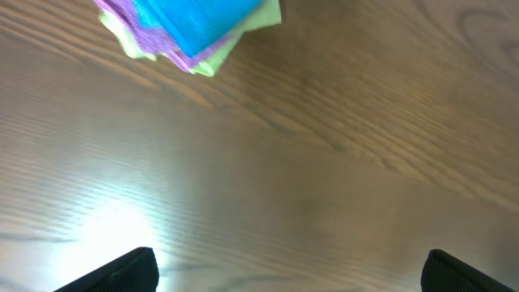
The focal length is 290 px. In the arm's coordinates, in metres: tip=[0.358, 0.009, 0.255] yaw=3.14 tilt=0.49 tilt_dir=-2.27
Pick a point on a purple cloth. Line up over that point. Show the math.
Purple cloth: at (155, 43)
Where the gripper would land: (215, 169)
Offset right in the image ≈ -0.053 m
Offset up in the image ≈ 0.115 m
Image right, in the arm's axes = (cos(yaw), sin(yaw)) = (cos(3.14), sin(3.14)) = (-1.000, 0.002)
Image up, in the arm's axes = (-sin(yaw), cos(yaw)) = (-0.002, -1.000)
Move = offset right · image right + offset up · image up = -0.053 · (-1.000, 0.002) + 0.115 · (-0.002, -1.000) = (0.053, -0.115) m
New position = tip + move = (0.358, 0.009) + (0.053, -0.115) = (0.411, -0.106) m
Length of the move = √(0.053² + (-0.115)²) = 0.127 m
Lined up before moving (within 0.02 m)? 0.127 ≥ 0.02, so no
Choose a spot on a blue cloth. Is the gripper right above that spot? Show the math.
Blue cloth: at (197, 21)
Where the gripper would land: (215, 169)
Offset right in the image ≈ -0.021 m
Offset up in the image ≈ 0.127 m
Image right, in the arm's axes = (cos(yaw), sin(yaw)) = (cos(3.14), sin(3.14)) = (-1.000, 0.002)
Image up, in the arm's axes = (-sin(yaw), cos(yaw)) = (-0.002, -1.000)
Move = offset right · image right + offset up · image up = -0.021 · (-1.000, 0.002) + 0.127 · (-0.002, -1.000) = (0.021, -0.127) m
New position = tip + move = (0.358, 0.009) + (0.021, -0.127) = (0.379, -0.118) m
Length of the move = √(0.021² + (-0.127)²) = 0.129 m
Lined up (within 0.02 m)? 0.129 ≥ 0.02, so no
